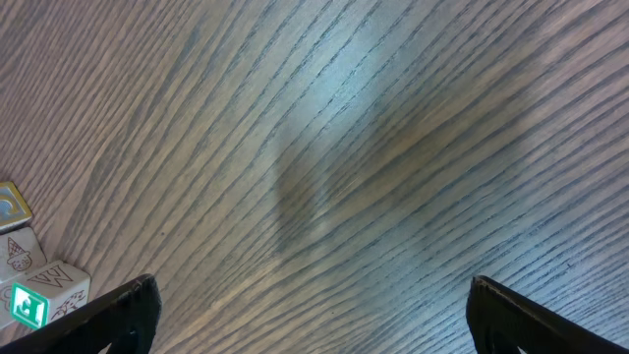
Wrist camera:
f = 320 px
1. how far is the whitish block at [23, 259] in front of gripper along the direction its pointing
11 centimeters
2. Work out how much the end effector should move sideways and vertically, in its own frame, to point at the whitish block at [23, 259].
left: 21 centimeters, down: 8 centimeters
